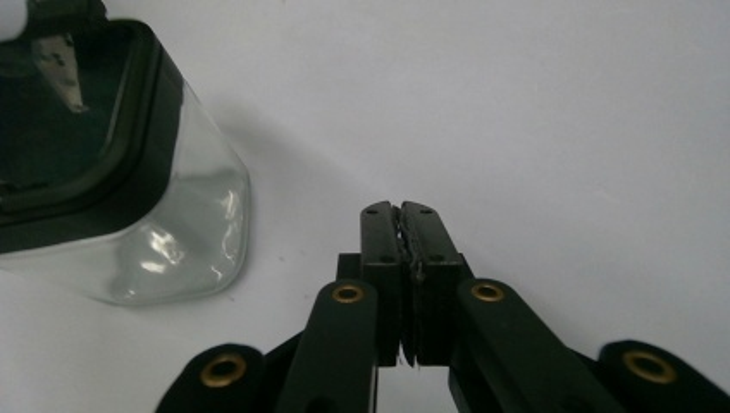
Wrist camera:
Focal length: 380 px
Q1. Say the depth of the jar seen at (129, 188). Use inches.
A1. The camera is 4.1in from the jar seen at (129, 188).

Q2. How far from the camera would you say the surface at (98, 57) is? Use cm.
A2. The camera is 11.7cm from the surface at (98, 57).

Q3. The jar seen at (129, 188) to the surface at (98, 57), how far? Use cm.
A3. The distance is about 4.8cm.

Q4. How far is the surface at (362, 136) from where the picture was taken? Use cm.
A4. 20.5cm from the camera.

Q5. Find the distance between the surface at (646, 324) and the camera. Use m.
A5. Depth: 0.143m.

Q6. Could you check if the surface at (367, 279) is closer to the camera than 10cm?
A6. Yep.

